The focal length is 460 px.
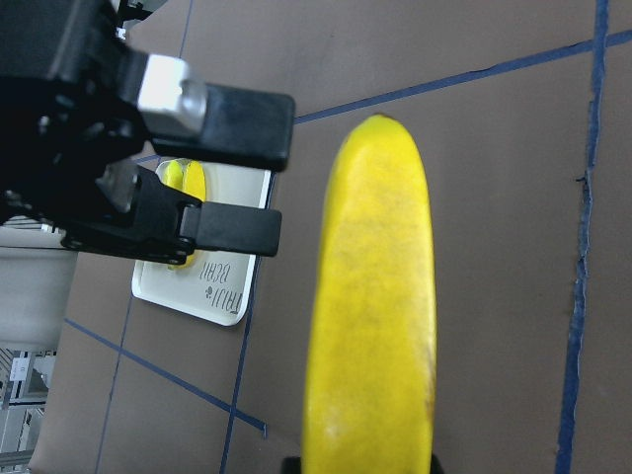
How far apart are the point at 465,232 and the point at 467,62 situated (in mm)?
170

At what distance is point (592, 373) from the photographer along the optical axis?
0.32 metres

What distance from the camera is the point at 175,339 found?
74.9 centimetres

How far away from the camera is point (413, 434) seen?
110mm

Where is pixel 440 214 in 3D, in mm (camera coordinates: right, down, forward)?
(118, -20, 435)

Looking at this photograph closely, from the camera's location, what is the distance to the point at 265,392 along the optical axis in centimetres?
56.4

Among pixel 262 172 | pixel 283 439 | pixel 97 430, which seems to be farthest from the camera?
pixel 97 430

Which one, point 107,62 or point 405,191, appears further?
point 107,62

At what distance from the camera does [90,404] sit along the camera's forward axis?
95.0 centimetres

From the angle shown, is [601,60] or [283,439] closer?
[601,60]

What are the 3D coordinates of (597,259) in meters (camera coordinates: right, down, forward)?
(0.204, 0.017, 0.332)

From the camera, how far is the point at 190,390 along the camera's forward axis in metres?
0.69

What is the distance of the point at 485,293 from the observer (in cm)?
38.7

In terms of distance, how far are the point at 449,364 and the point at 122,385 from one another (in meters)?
0.68

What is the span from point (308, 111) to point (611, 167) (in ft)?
1.24

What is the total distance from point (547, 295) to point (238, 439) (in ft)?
1.38

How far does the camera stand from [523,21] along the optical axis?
1.350ft

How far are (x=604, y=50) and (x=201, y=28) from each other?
2.543ft

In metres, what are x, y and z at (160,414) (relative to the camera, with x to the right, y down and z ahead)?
(-0.253, 0.289, 0.736)

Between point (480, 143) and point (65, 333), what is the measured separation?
1121 millimetres

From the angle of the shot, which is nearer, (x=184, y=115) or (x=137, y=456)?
(x=184, y=115)

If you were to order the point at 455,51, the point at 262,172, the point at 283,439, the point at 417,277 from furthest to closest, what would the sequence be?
1. the point at 262,172
2. the point at 283,439
3. the point at 455,51
4. the point at 417,277

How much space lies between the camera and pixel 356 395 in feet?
0.37
